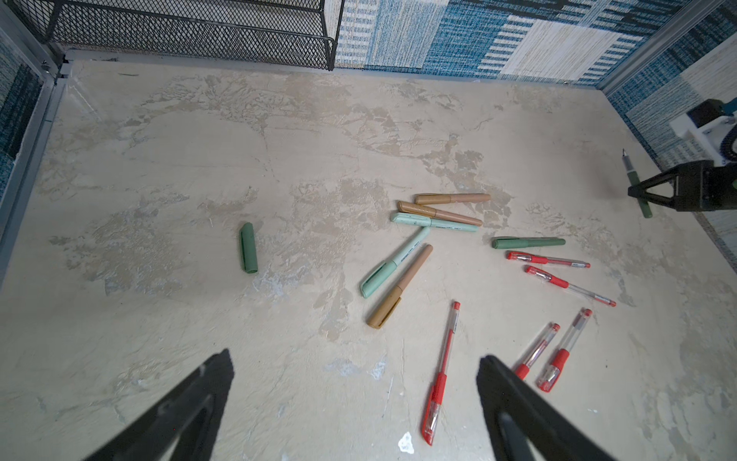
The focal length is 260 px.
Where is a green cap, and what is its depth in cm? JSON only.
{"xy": [249, 249], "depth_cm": 30.5}
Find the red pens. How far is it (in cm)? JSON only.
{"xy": [442, 377], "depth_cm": 29.5}
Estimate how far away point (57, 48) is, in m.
0.379
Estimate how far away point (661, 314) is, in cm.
41.3
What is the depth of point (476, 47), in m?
0.544
